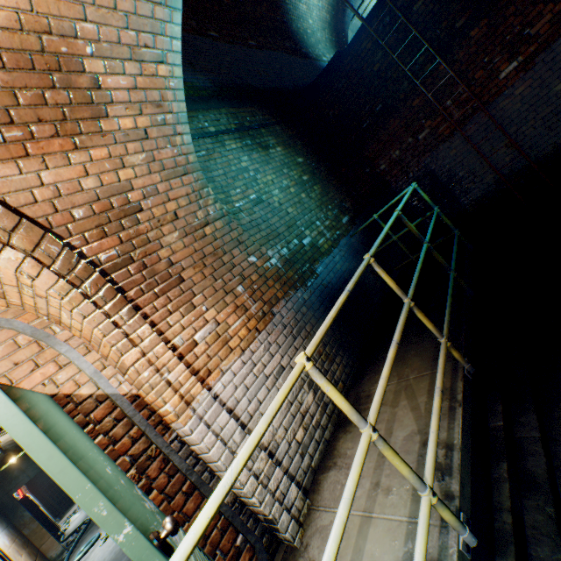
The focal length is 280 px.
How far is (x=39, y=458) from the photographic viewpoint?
1.13 m

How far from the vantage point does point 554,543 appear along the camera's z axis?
1.83 meters

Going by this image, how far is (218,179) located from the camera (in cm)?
399

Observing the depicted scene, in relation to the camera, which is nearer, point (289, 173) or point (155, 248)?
point (155, 248)

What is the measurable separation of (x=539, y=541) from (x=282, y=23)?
41.8 ft

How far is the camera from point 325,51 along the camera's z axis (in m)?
11.5

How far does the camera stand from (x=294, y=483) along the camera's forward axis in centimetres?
252

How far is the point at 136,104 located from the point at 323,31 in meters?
13.5

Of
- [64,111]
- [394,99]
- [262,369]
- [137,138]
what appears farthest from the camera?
[394,99]

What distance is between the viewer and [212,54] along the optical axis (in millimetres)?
5805

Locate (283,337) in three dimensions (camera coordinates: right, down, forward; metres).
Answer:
(0.04, 0.66, 3.23)

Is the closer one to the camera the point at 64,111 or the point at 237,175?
the point at 64,111

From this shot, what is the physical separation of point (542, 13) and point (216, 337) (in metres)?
6.65

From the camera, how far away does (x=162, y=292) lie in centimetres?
258

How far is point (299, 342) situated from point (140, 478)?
193 centimetres

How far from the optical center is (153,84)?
7.92 ft

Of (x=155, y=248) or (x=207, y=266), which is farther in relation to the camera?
(x=207, y=266)

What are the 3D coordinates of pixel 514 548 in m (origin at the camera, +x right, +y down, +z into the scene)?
(1.51, 1.73, 1.82)

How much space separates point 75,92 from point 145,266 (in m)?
1.33

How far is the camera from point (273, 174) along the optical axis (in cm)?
484

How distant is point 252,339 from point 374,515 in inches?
68.0

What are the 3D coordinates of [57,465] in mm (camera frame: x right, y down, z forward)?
(-911, 757, 1146)

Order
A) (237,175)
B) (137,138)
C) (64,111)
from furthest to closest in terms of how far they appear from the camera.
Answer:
(237,175) > (137,138) > (64,111)
